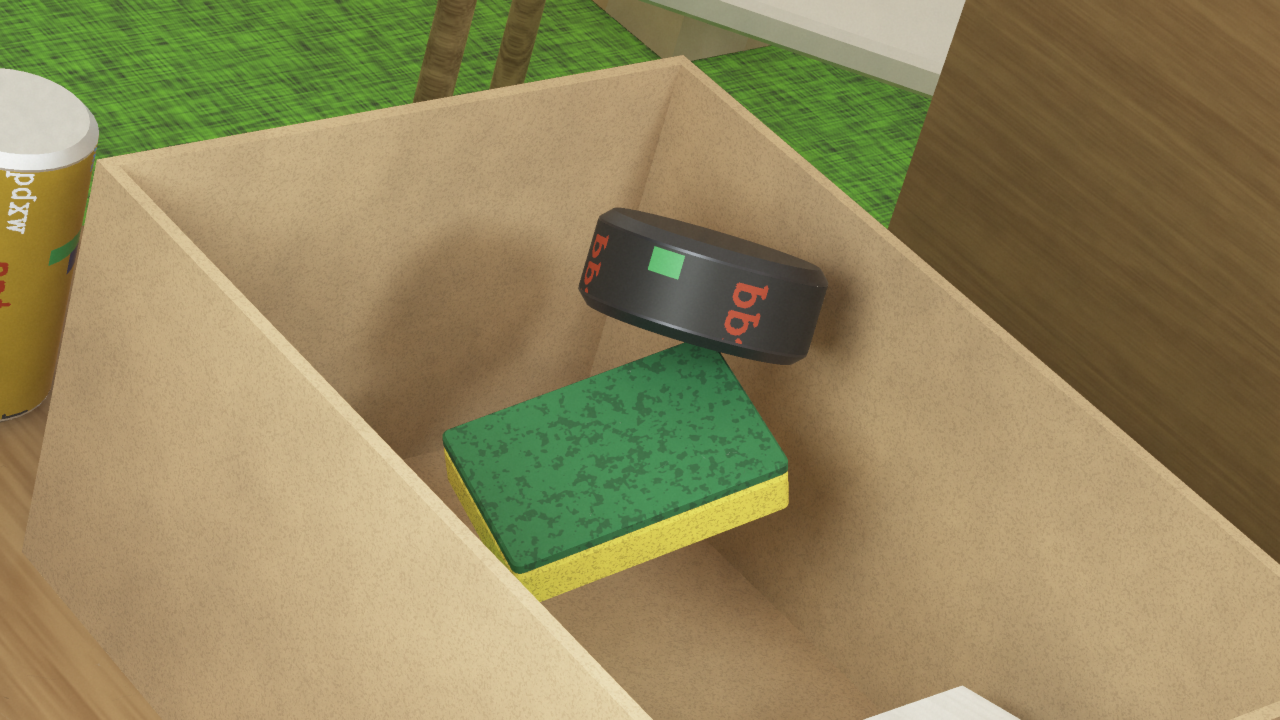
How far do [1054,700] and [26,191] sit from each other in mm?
409

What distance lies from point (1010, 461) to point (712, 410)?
10.6cm

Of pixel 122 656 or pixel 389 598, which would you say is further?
pixel 122 656

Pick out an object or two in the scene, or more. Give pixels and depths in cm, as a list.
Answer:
- can (702, 286): 122.3 cm

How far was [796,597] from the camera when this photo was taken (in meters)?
1.35

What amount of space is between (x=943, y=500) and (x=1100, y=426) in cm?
8.7

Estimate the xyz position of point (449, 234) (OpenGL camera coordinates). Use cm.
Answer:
(-7.1, 4.7, -132.0)

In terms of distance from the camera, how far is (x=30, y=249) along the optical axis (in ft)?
4.25

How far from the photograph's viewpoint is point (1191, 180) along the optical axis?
170.5cm

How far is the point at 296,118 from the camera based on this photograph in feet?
10.35

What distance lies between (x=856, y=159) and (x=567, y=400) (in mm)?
2112

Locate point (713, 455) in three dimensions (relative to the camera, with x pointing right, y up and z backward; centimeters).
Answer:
(2.6, -3.3, -123.4)

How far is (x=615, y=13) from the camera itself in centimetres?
344.2

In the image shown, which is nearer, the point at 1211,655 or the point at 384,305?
the point at 1211,655

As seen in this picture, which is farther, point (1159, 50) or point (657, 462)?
point (1159, 50)

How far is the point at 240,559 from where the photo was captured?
3.837 feet

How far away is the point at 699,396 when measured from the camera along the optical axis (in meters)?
1.25

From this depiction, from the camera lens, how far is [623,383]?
1258mm
